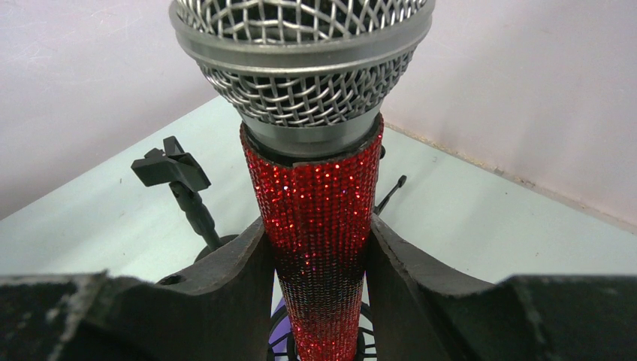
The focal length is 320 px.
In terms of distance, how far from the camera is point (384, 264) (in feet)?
0.330

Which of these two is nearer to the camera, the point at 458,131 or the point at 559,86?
the point at 559,86

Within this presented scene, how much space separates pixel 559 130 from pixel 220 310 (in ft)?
1.808

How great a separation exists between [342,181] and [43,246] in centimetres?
64.5

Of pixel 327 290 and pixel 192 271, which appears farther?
pixel 327 290

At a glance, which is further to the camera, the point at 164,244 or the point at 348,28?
the point at 164,244

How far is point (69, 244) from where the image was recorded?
522mm

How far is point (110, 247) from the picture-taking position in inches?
20.17

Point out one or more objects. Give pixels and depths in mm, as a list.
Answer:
- red microphone (318, 195): 85 mm

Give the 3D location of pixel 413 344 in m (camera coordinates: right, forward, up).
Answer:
(0.020, 0.071, -0.036)

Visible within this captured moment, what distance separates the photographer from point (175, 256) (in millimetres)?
490

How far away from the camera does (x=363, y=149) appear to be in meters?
0.081

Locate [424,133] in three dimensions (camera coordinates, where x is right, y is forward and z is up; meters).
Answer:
(0.204, 0.635, 0.095)

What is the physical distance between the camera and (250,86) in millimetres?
62

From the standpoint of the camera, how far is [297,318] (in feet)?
0.461

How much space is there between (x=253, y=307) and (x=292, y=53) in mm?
73

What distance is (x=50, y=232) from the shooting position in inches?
21.42

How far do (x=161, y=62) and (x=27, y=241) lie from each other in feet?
1.413
